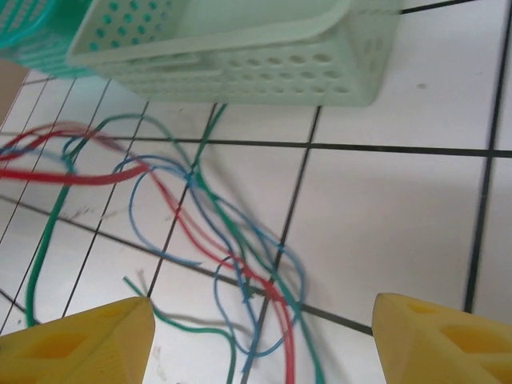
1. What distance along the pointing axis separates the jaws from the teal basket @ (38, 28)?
About 24.0 cm, forward only.
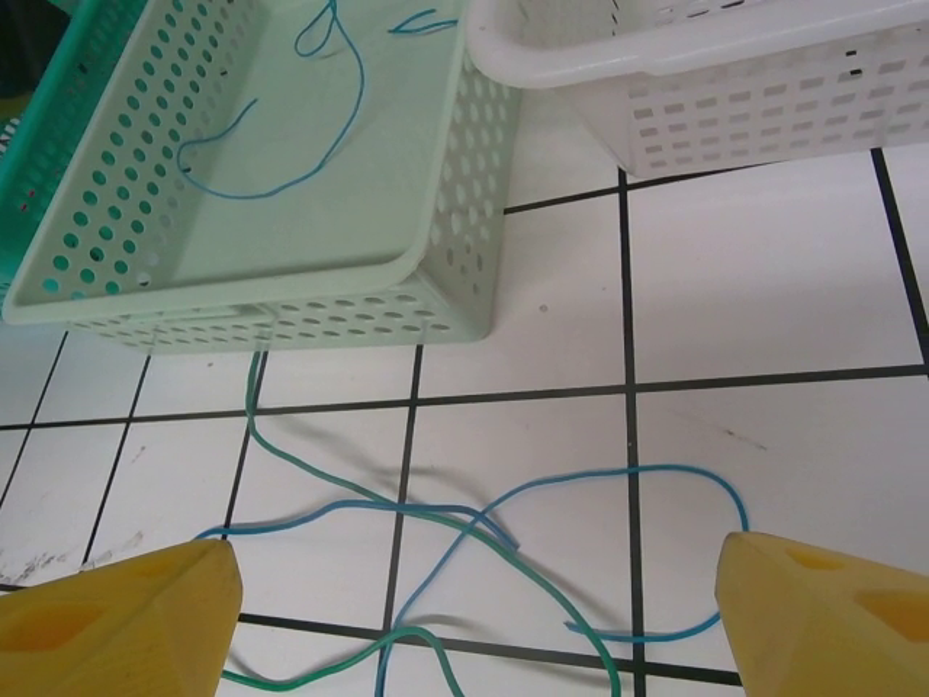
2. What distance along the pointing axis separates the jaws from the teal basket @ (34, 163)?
About 27.8 cm, forward only.
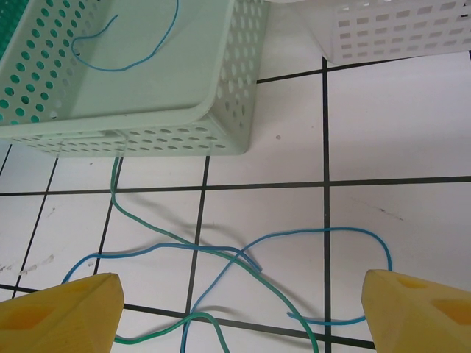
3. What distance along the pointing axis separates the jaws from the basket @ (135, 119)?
About 11.4 cm, forward only.
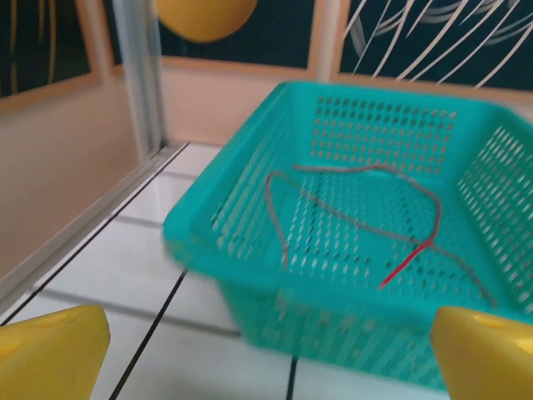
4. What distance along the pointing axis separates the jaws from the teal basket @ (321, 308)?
About 2.6 cm, forward only.
